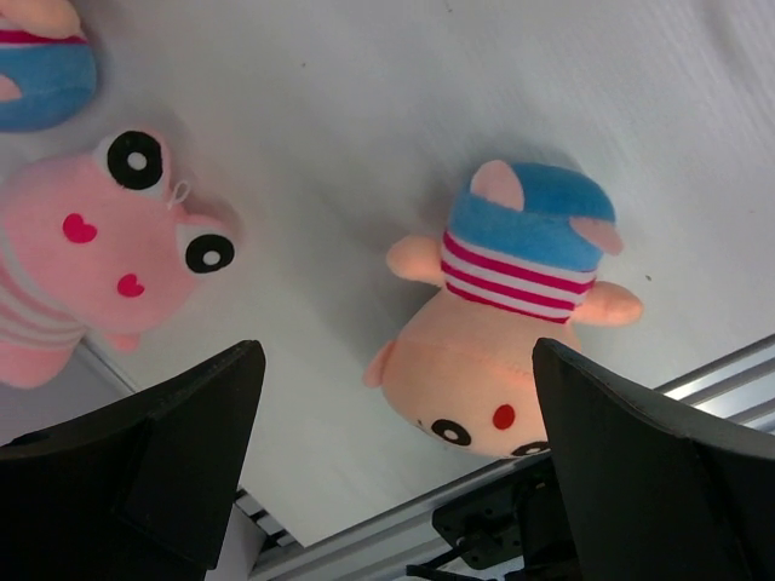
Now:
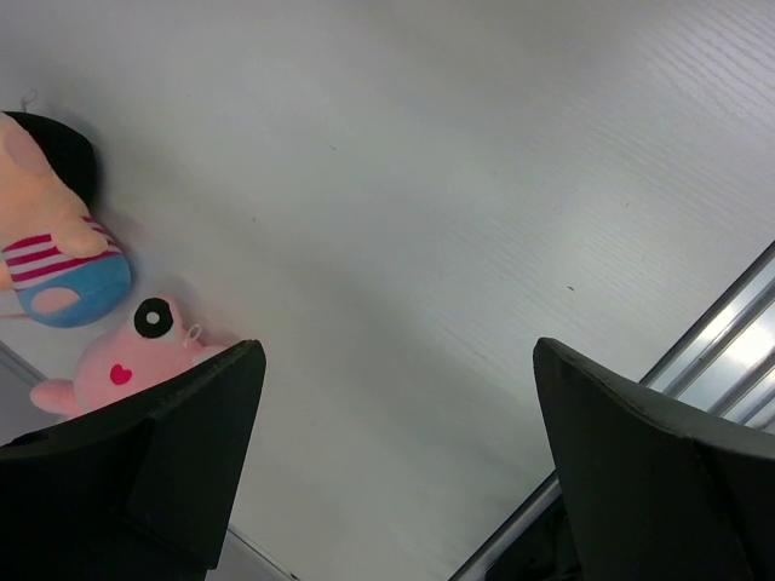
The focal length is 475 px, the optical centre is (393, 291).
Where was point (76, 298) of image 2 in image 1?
[17, 94]
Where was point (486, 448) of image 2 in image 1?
hidden
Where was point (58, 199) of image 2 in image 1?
out of view
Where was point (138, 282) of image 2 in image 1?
[106, 93]
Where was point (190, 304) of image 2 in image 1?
[177, 148]
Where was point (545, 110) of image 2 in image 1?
[730, 72]
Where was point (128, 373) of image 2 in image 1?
[92, 230]
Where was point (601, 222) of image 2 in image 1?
[715, 223]
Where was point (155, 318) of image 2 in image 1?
[140, 163]
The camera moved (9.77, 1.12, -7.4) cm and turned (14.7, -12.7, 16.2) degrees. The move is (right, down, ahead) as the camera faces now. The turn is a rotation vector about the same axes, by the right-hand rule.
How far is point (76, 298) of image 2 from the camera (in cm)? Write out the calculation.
Same point in image 1: (17, 94)
Lens distortion: small
With the camera's turn undone = (17, 94) rotated by (-14.7, 12.7, -16.2) degrees = (158, 319)
Shift in x = 158 - 76 = 82 px
Pixels from centre = 158 - 393 = -235 px
Depth = (focal length · move right - pixels from centre · move ahead) / shift = (475 · 9.77 - (-235) · (-7.4)) / 82 = (4640.75 - 1739) / 82 = 2901.75 / 82 = 35.4 cm
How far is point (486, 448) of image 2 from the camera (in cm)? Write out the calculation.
Same point in image 1: hidden, so can't triangulate
Depth ≈ 36.4 cm
